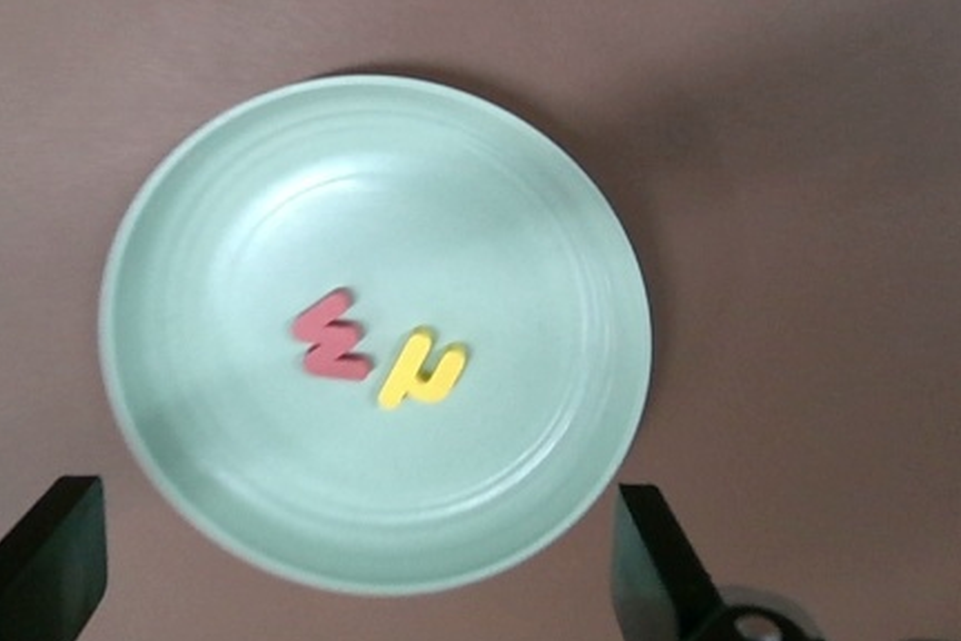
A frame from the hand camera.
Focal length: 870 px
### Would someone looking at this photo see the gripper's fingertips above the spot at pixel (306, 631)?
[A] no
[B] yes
B

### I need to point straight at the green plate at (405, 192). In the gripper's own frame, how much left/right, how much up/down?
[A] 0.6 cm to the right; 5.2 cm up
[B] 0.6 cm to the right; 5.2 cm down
A

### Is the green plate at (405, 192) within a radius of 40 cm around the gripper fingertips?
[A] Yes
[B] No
A

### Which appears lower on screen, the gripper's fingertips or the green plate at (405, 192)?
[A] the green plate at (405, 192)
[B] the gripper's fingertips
B

